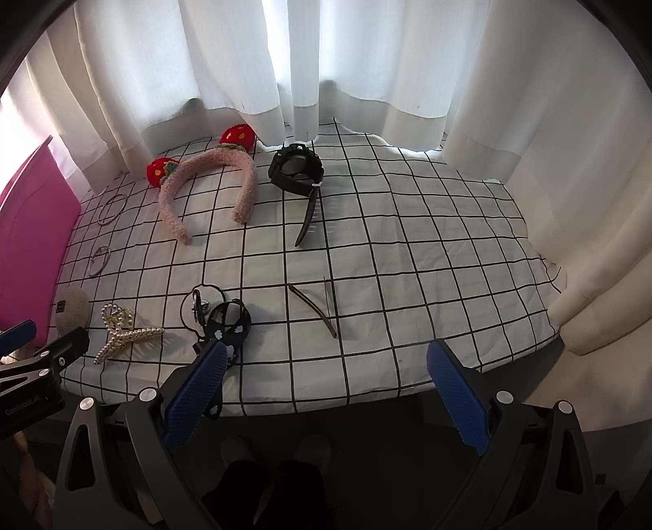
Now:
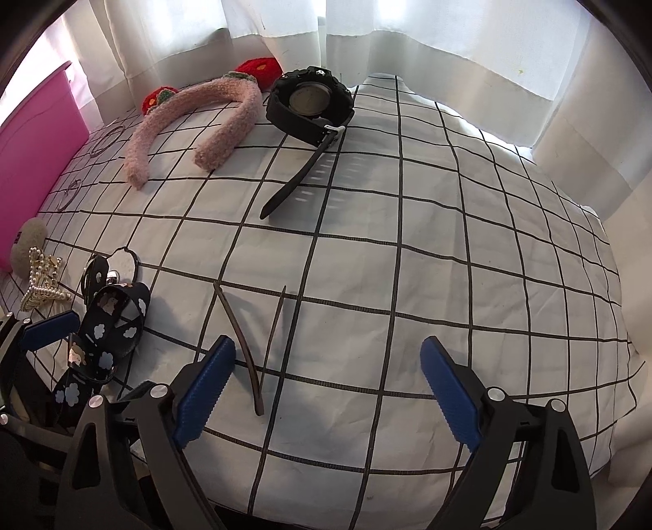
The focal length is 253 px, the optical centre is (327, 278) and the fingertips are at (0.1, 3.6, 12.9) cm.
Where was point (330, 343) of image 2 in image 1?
[353, 296]
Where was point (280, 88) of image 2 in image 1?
[279, 163]
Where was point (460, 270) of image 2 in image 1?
[403, 247]
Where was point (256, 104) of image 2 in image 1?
[255, 170]
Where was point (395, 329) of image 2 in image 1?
[380, 281]
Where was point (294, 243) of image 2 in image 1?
[317, 255]
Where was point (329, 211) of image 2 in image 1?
[328, 234]
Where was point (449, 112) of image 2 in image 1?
[376, 141]
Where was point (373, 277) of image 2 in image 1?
[362, 261]
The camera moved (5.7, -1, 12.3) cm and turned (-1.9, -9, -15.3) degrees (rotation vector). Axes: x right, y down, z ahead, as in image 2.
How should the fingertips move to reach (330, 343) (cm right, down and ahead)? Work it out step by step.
In image 1: (353, 296)
Lens distortion: small
Without the rotation = (353, 296) rotated by (1.9, 9, 15.3) degrees = (389, 300)
Disparity in x = 389 − 330 = 59 px
Pixels from centre = 389 − 327 = 62 px
Depth = (focal length × move right − pixels from centre × move ahead) / disparity = (253 × 5.7 − 62 × 12.3) / 59 = (1442.1 − 762.6) / 59 = 679.5 / 59 = 11.5 cm
Right of the camera = (x − centre x) × depth / focal length = (330 − 327) × 11.5 / 253 = 0.1 cm
Down from the camera = (y − centre y) × depth / focal length = (343 − 278) × 11.5 / 253 = 3.0 cm
Offset = (right, down, depth) − fingertips = (0.1, 3.0, 11.5) − (0.1, 3.6, 12.9) = (0.0, -0.6, -1.4) cm
Would closing now pinch that exact spot? yes
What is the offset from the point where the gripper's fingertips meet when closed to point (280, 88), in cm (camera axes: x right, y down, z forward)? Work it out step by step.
In image 1: (279, 163)
Lens distortion: too large to triangulate
Depth by eye ≈ 13.9 cm
Right of the camera ≈ -3.3 cm
Down from the camera ≈ -13.5 cm
Offset = (right, down, depth) − fingertips = (-3.3, -13.5, 13.9) − (0.1, 3.6, 12.9) = (-3.4, -17.1, 1.0) cm
Would closing now pinch that exact spot? no
